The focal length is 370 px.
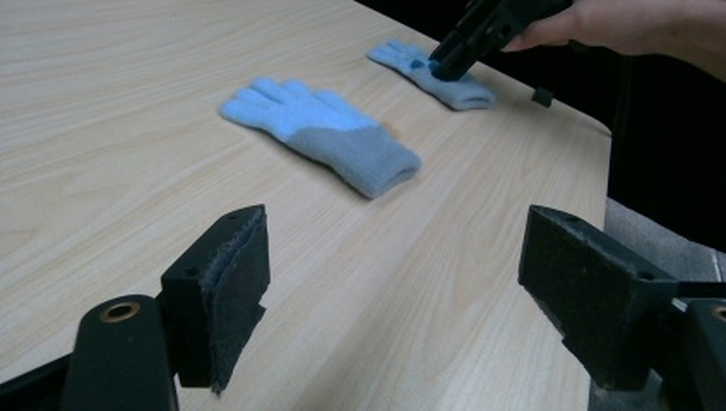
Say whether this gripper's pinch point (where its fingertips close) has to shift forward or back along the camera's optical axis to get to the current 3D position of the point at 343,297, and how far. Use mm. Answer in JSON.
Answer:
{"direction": "forward", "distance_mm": 58}

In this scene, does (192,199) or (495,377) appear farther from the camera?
(192,199)

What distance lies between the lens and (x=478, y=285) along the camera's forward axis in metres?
0.199

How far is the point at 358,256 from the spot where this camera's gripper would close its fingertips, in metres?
0.081

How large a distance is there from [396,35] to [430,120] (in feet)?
0.607

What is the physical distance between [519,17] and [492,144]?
106 millimetres

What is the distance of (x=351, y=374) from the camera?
0.485ft

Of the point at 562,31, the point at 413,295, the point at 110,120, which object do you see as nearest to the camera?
the point at 413,295

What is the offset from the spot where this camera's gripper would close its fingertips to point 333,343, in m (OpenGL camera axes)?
(-0.022, -0.050, -0.042)

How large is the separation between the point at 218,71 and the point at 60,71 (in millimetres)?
96

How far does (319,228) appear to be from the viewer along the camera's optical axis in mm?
198

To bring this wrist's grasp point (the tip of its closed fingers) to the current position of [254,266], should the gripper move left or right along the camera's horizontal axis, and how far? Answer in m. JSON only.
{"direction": "left", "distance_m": 0.035}

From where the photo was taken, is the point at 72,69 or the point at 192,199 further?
the point at 72,69

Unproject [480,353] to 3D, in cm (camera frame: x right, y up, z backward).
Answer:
(5.4, -6.8, -16.9)

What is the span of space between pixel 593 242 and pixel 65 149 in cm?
23.4

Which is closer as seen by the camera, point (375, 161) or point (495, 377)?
point (495, 377)

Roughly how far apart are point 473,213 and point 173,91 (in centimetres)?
21.6

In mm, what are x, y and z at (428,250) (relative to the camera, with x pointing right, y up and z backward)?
(36, -25, -207)

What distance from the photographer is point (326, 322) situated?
161 millimetres

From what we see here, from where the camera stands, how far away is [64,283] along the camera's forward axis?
143 mm

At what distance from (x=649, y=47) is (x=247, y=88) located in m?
0.325

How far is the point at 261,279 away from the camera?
94 millimetres

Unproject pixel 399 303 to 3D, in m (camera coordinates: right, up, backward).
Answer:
(0.017, -0.047, -0.177)

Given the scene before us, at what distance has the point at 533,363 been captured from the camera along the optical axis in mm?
172

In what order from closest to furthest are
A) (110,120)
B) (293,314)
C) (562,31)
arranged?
(293,314) < (110,120) < (562,31)

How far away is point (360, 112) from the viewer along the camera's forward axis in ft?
0.920

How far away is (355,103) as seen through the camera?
303 mm
